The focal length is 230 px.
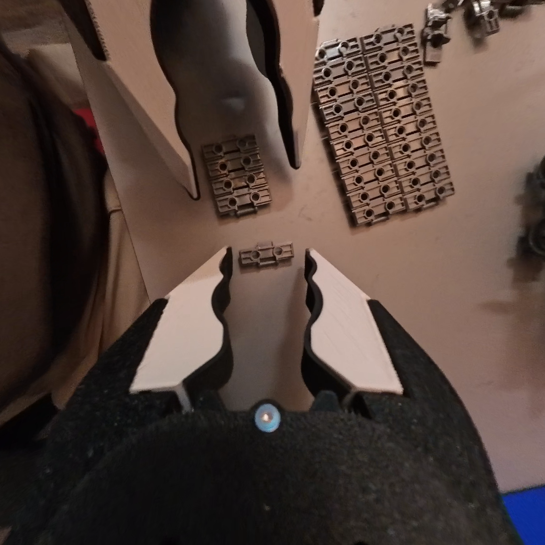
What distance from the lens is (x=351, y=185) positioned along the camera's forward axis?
0.527 feet

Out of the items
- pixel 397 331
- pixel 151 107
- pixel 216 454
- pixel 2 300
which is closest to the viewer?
pixel 216 454

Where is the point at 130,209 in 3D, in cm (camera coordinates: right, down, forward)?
(-9.8, -4.4, 15.8)

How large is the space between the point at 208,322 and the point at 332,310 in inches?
1.82

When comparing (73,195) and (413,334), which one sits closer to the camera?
(413,334)

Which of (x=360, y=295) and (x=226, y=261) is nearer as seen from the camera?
(x=360, y=295)

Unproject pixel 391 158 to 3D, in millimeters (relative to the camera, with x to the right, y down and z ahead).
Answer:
(84, -80, 161)

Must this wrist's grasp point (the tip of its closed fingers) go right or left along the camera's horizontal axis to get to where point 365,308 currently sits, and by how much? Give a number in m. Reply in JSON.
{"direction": "right", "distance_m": 0.036}

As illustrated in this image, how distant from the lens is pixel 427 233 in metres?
0.173

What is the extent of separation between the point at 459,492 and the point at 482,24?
264mm

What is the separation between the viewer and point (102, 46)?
0.084 metres

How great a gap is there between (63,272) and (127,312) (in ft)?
0.286

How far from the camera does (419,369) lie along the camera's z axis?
0.067 m

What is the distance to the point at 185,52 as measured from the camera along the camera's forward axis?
15.3cm

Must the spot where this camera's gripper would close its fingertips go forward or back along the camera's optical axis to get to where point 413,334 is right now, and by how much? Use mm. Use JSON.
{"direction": "forward", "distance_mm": 25}

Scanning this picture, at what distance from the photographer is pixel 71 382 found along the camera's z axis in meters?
0.245

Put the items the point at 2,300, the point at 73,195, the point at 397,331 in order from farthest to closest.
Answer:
the point at 73,195 > the point at 2,300 > the point at 397,331

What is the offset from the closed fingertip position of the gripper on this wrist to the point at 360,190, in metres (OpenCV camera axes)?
(0.061, -0.043, 0.007)

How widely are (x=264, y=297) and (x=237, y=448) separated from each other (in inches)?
4.84

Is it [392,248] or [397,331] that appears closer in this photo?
[397,331]

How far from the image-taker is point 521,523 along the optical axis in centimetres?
17.0

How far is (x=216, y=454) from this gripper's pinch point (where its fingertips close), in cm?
11.9

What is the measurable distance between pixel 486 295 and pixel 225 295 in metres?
0.204

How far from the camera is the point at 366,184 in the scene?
6.32 inches

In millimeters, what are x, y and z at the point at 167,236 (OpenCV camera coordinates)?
(-74, -25, 161)

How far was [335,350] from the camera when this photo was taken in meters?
0.072

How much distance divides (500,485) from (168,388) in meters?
0.295
